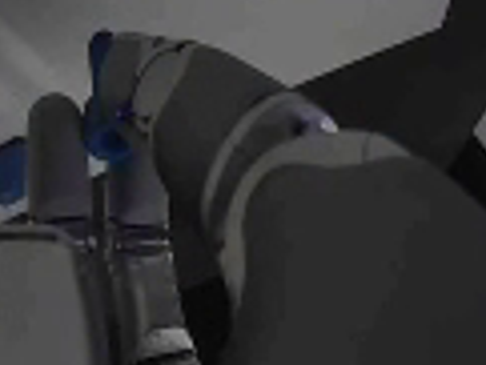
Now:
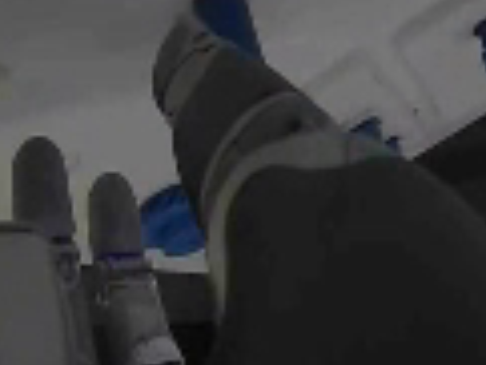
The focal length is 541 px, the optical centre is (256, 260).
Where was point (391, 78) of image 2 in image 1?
out of view
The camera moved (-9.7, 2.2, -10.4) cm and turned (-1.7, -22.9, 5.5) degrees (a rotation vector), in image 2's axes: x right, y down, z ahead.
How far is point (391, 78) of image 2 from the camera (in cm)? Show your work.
Match in image 1: out of view, so can't triangulate
Estimated depth ≈ 26.1 cm
